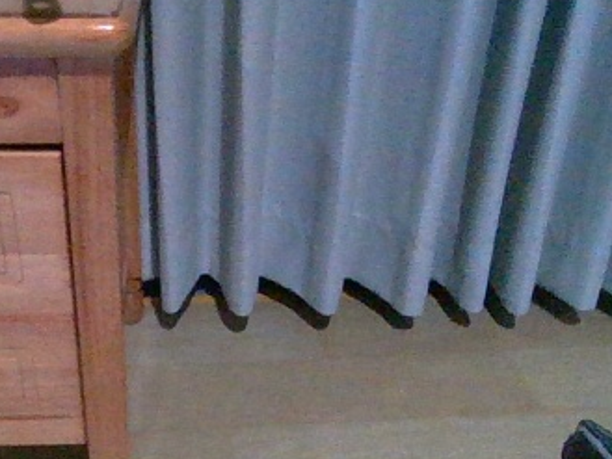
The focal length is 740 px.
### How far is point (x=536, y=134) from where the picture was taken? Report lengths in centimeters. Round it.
97 cm.

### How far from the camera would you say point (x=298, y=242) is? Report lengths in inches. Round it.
40 in.

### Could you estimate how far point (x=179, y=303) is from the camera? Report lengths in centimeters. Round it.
102 cm.

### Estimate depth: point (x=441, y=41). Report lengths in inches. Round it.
36 in.

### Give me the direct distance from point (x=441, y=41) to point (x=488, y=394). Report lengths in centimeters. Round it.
48 cm.

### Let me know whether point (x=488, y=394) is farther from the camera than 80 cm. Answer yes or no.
Yes.

